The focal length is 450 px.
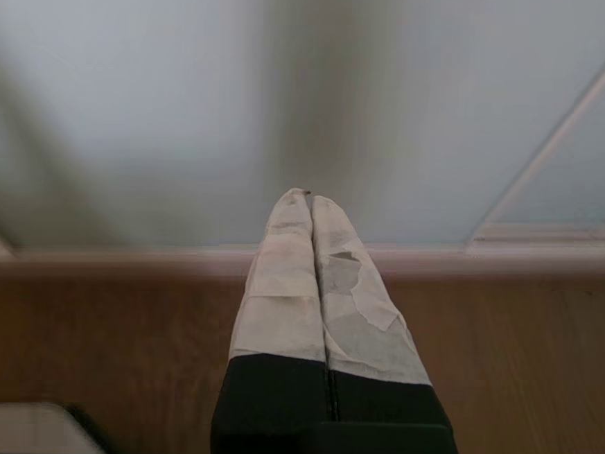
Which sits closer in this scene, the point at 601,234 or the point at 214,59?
the point at 214,59

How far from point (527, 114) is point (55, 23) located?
0.544 metres

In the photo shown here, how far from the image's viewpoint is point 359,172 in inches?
25.65

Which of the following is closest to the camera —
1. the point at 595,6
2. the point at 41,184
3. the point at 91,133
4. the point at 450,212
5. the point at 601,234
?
the point at 595,6

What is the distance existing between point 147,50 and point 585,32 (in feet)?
1.483

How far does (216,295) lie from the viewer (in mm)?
874

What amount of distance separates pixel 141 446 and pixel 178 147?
50.2 cm

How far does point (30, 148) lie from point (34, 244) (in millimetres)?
282

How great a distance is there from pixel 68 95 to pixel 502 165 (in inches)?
22.84

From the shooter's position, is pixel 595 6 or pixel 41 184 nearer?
pixel 595 6

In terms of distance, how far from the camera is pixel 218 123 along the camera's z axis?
54.8 cm

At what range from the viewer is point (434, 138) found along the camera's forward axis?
601 millimetres

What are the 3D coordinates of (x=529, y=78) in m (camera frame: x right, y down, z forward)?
(0.256, -0.168, 0.526)

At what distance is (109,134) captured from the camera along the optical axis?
55.1 cm

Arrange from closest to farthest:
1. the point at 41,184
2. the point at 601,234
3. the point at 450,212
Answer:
the point at 41,184 → the point at 450,212 → the point at 601,234

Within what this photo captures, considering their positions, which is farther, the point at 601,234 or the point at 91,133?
the point at 601,234

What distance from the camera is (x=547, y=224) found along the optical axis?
82.1 cm

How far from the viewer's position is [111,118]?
52.7 cm

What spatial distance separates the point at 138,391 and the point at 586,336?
873 millimetres

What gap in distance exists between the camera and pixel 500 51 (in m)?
0.489

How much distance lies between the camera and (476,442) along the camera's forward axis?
78.4 cm

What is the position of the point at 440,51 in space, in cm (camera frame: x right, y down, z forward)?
(14.3, -18.4, 48.1)

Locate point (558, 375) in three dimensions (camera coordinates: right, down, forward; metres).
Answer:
(0.480, 0.280, 0.874)
